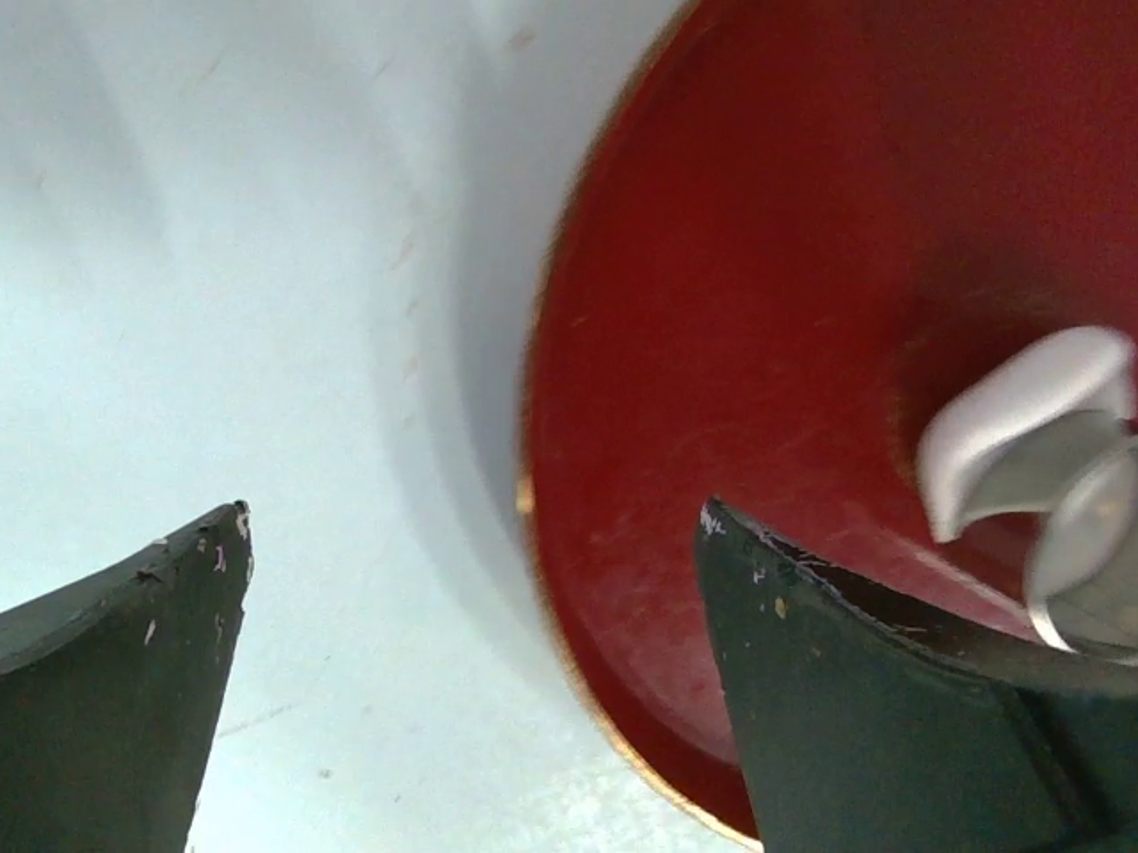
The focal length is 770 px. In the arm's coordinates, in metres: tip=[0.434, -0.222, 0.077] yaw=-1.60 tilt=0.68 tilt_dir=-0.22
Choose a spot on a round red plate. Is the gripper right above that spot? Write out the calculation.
Round red plate: at (898, 185)
Where the gripper would land: (440, 451)
Offset right in the picture ≈ 0.128 m
Offset up in the picture ≈ 0.071 m
Picture right, in the arm's axes = (cos(yaw), sin(yaw)) = (cos(-1.60), sin(-1.60)) = (-0.029, -1.000)
Picture up, in the arm's axes = (-sin(yaw), cos(yaw)) = (1.000, -0.029)
Move = offset right · picture right + offset up · picture up = 0.128 · (-0.029, -1.000) + 0.071 · (1.000, -0.029) = (0.067, -0.130) m
Target = tip + move = (0.434, -0.222) + (0.067, -0.130) = (0.501, -0.352) m
Distance to move = √(0.067² + (-0.130)²) = 0.146 m
Lined up (within 0.02 m)? 0.146 ≥ 0.02, so no
